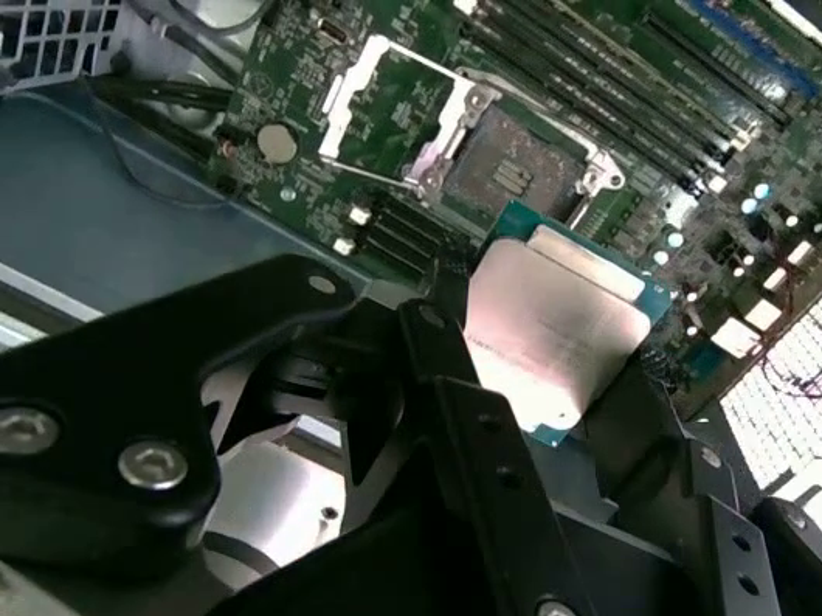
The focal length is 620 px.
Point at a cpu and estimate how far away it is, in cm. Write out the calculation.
Location: (557, 318)
Edge pixels: (475, 271), (612, 378)
Size in pixels = √((612 − 475)² + (378 − 271)²) = 174 px
True size ≈ 4.2 cm
Depth = focal length × true size / size in pixels = 620 × 4.2 / 174 = 15.0 cm
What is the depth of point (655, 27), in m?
0.287
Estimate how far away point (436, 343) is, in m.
0.103
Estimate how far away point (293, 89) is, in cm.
30.9
